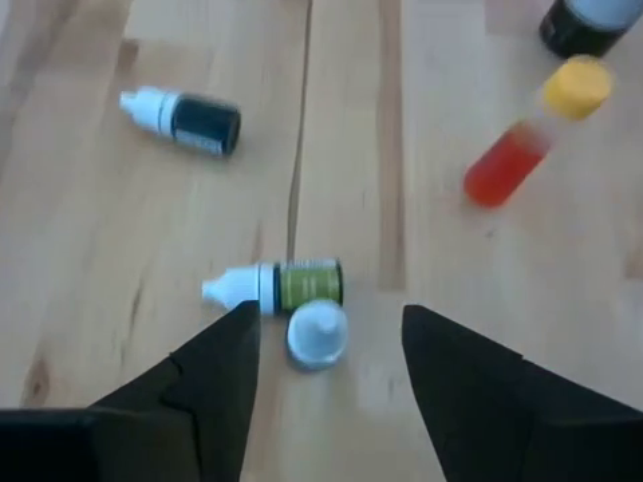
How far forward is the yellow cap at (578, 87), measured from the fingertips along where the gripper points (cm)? 3.4 cm along the approach axis.
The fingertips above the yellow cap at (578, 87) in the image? No.
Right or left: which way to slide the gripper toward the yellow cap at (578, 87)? Right.
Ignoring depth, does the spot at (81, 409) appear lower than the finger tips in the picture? Yes.
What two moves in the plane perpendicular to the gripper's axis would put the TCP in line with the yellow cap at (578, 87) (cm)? The gripper should go 7.1 cm right and 5.6 cm up.
